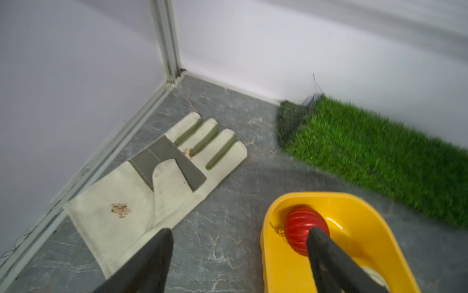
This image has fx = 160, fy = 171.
[request] To look directly at the yellow tray seen at (361, 233), should a person facing the camera head-on turn left or right? Format: JSON
[reply] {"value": "left"}
[request] If this photo were mirrored left to right, would the part of the yellow tray seen at (361, 233) end up on the right half? Format: JSON
[reply] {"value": "no"}
